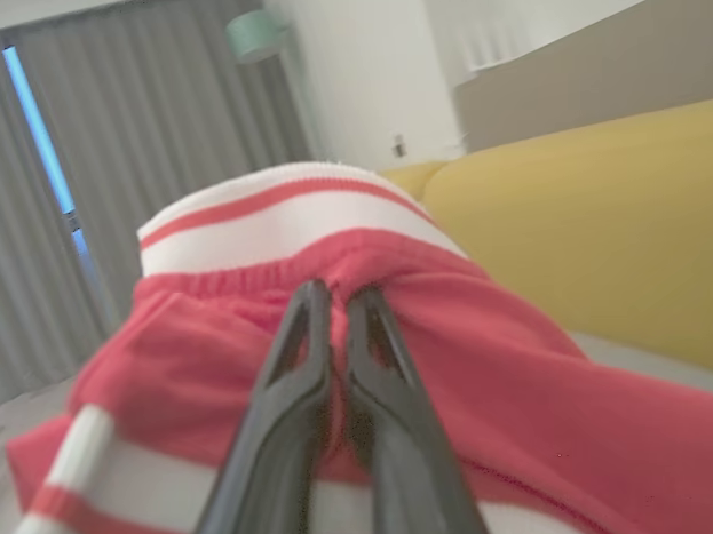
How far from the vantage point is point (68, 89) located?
326.1cm

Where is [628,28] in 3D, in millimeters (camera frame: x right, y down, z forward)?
(570, -501, 1167)

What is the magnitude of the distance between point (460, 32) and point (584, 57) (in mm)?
654

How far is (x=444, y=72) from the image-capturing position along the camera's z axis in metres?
1.874

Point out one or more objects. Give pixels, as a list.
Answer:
- jersey (516,411)

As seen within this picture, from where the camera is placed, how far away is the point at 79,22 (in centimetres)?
324.5

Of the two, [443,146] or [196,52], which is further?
[196,52]

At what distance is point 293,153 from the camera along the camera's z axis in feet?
11.929

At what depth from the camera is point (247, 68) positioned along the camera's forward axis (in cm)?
358.5

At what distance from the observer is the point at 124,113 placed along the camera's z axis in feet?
11.055

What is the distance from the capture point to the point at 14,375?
328.4 cm

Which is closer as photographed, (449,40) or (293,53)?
(449,40)

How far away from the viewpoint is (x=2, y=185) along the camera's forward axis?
3198mm

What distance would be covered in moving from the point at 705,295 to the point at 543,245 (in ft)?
1.204

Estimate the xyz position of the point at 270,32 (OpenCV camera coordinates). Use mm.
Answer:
(-483, -1322, 3092)

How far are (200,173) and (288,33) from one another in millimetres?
1024

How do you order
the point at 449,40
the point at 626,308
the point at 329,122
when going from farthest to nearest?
the point at 329,122, the point at 449,40, the point at 626,308

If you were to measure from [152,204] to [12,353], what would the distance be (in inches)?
48.64
